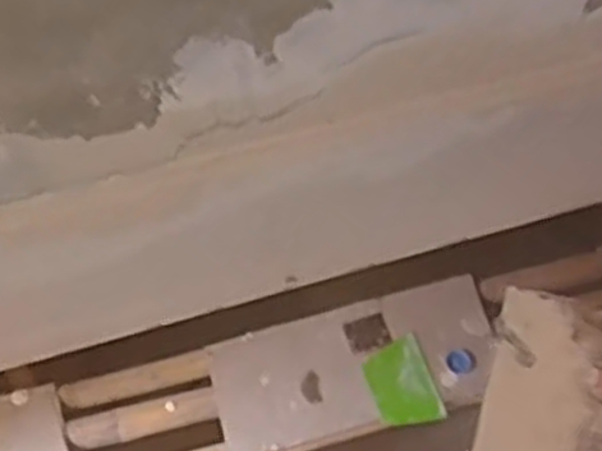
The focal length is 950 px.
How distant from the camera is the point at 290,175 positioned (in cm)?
47.3

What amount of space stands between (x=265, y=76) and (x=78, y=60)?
8.0 centimetres

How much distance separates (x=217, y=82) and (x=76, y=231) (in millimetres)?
120

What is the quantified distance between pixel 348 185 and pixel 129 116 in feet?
0.46

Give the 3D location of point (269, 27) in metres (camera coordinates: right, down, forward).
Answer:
(-0.013, -0.081, 0.383)

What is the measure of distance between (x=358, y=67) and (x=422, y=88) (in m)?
0.04

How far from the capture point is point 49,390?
8.259 feet

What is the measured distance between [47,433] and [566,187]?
7.251 feet

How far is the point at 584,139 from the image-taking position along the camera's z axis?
53.1cm

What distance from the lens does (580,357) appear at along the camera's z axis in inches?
20.44

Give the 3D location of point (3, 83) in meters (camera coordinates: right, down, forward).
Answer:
(-0.116, -0.055, 0.370)

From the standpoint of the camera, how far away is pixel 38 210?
1.455 feet

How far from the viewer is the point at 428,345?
2607 millimetres

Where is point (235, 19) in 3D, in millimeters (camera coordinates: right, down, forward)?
(-26, -82, 374)

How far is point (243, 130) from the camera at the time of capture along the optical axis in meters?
0.43

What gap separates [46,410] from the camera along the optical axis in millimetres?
2522

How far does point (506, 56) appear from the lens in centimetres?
44.1

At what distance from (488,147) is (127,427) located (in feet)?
7.32
